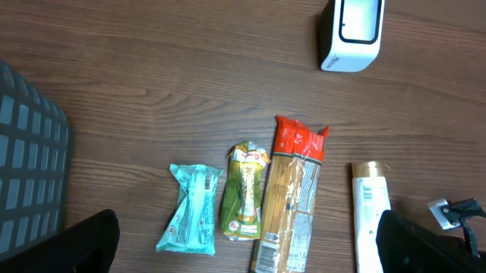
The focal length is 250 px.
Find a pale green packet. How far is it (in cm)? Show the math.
Pixel: (187, 237)
Edge pixels: (185, 252), (193, 165)
Apparent span = √((193 − 185)² + (252 − 165)²) = 87 px
True span ≈ 12.2 cm
Distance from the camera = focal length × true span ÷ apparent span = 250 × 12.2 ÷ 87 = 35.1 cm
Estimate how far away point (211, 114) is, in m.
0.41
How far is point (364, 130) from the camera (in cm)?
45.4
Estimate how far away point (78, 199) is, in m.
0.36
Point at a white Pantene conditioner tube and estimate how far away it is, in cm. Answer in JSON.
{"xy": [370, 190], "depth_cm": 38.6}
